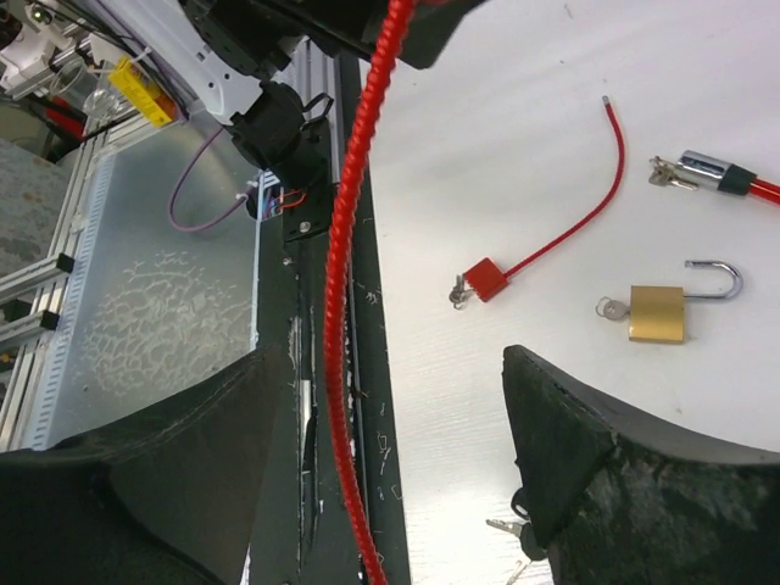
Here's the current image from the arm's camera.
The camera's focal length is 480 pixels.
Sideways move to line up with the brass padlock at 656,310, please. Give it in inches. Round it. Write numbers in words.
right: eight inches

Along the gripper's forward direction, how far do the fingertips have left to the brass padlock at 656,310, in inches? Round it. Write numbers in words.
six inches

